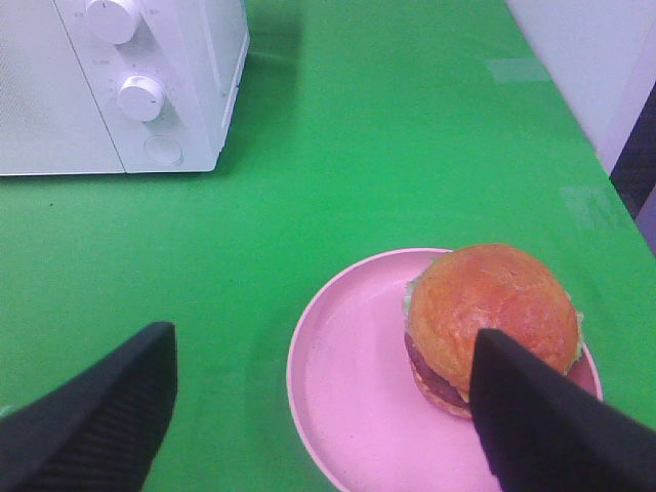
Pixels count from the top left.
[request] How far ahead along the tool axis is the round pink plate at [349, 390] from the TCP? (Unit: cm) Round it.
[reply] 20 centimetres
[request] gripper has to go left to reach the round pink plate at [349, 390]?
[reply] no
